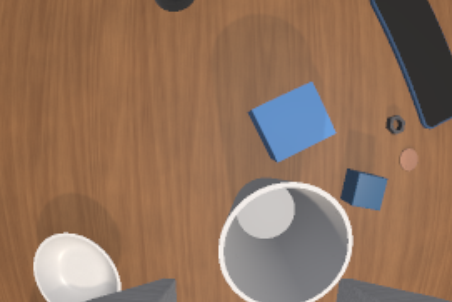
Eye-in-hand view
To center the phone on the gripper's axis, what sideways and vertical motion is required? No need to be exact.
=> 17 cm to the right, 16 cm up
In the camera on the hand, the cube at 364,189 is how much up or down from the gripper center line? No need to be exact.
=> 3 cm up
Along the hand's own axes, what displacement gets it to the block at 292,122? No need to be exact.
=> 4 cm to the right, 8 cm up, 12 cm forward
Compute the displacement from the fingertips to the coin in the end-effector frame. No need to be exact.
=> 16 cm to the right, 5 cm up, 16 cm forward
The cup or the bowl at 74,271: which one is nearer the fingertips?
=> the cup
